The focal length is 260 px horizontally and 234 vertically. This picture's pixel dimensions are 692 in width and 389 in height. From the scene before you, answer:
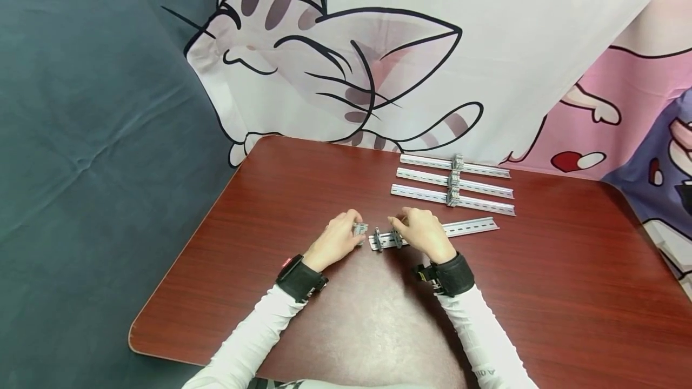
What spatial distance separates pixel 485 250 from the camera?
556 mm

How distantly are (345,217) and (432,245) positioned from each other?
15.9cm

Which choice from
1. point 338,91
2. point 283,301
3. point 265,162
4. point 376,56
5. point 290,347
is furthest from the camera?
point 265,162

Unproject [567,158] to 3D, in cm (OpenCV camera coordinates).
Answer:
(55.4, -10.5, 67.0)

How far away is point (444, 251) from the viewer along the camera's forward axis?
1.306 ft

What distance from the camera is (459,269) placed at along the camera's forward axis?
377 mm

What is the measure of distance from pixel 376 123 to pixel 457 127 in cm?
20.1

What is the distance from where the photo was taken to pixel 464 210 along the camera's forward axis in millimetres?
617

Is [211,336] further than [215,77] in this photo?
No

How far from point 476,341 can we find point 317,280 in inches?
9.80

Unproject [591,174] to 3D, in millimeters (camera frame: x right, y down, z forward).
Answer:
(637, -61, 691)

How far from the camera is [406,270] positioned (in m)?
0.515

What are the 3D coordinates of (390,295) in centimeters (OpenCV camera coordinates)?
(6.8, 20.8, 48.2)

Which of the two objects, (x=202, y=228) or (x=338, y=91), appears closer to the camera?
(x=202, y=228)

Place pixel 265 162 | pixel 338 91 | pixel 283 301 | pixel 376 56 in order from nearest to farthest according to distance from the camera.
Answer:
pixel 283 301, pixel 376 56, pixel 338 91, pixel 265 162

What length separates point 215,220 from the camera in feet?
1.848

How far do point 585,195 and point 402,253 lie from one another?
1.771ft

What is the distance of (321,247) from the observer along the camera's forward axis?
425 millimetres

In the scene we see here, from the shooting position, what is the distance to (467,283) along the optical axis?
37.6 cm

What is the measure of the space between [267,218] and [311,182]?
0.483 feet

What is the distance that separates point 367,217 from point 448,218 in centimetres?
19.0

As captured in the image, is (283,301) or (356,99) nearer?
(283,301)

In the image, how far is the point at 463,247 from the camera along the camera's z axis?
1.848 feet
